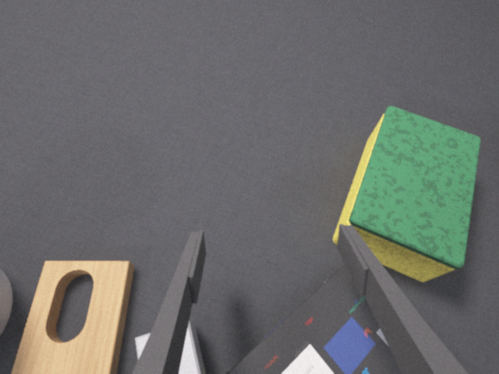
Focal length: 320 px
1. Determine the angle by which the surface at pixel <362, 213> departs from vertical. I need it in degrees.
90
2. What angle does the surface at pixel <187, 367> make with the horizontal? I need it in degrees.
0
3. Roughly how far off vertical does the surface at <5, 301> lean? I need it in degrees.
8
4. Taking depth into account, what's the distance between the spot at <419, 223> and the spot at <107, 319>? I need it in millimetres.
181
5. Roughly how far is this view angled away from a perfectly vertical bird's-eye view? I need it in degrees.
28
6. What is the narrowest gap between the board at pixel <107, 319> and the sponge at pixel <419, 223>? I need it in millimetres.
130
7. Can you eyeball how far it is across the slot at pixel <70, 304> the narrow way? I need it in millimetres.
21
